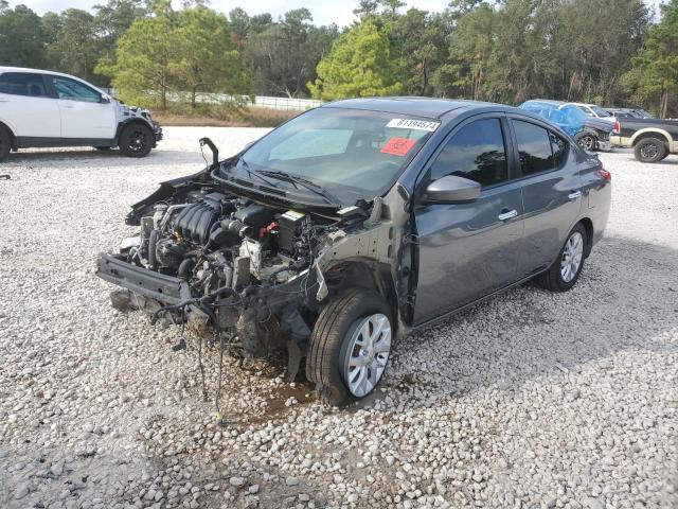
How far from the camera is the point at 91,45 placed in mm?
58219

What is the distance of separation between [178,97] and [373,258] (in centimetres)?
3172

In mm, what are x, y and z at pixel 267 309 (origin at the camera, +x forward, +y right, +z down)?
(3074, -389, 297)

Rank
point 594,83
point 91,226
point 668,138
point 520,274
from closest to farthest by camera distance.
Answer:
point 520,274
point 91,226
point 668,138
point 594,83

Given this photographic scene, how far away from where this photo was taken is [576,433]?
133 inches

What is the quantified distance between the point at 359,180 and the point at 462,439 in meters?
1.75

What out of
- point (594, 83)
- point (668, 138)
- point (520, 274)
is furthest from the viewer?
point (594, 83)

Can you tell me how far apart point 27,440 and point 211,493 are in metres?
1.10

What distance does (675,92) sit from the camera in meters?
38.8

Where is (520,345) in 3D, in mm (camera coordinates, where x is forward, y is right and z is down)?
(4426, 1425, 710)

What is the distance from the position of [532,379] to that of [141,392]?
103 inches

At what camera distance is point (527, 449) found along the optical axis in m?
3.20

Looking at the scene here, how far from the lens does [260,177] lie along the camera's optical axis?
13.4 ft

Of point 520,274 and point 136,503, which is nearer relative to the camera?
point 136,503

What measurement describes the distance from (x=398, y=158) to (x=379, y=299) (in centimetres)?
99

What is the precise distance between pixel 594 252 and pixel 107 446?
19.9 feet

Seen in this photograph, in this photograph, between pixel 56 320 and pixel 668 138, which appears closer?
pixel 56 320

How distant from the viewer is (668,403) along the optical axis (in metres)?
3.76

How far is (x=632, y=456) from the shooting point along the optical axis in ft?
10.5

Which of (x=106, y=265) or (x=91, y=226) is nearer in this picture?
(x=106, y=265)

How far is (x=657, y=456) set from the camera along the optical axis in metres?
3.20

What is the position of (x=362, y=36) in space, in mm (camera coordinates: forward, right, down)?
(37125, 1568, -14320)

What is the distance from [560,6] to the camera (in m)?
48.2
